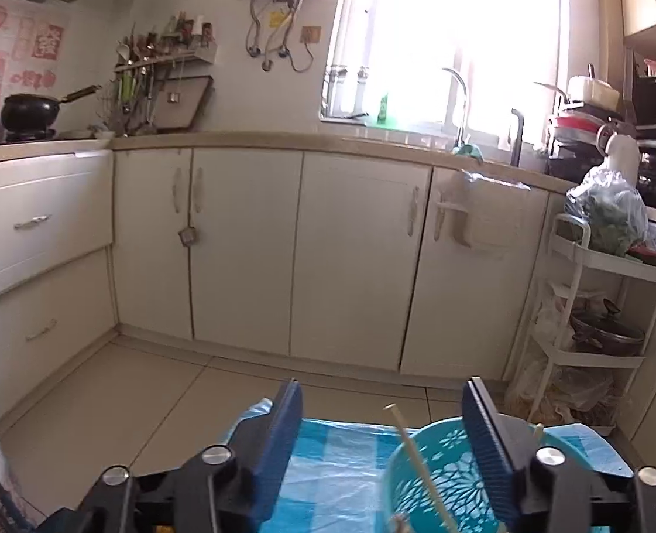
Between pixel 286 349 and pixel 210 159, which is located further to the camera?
pixel 286 349

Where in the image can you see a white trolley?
[598,324]

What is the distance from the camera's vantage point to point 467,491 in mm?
193

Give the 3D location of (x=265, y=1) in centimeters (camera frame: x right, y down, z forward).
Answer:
(-33.8, -123.7, 133.6)

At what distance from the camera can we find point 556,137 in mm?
1191

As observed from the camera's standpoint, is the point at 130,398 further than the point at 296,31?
No

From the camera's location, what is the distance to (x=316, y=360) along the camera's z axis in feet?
3.919

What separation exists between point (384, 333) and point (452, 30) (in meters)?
1.389

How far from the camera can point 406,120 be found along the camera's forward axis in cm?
148.3

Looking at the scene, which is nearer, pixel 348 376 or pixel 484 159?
pixel 484 159

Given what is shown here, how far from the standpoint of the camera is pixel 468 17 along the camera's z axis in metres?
1.308

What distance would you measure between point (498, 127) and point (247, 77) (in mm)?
1162

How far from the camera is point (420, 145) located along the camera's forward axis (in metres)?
1.474

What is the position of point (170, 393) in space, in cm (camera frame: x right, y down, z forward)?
(-52.5, 39.5, 104.3)

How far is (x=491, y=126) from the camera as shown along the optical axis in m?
1.420

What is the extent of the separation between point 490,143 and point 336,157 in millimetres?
858

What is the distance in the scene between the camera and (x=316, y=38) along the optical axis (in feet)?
4.564

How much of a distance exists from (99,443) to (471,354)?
1.191 metres
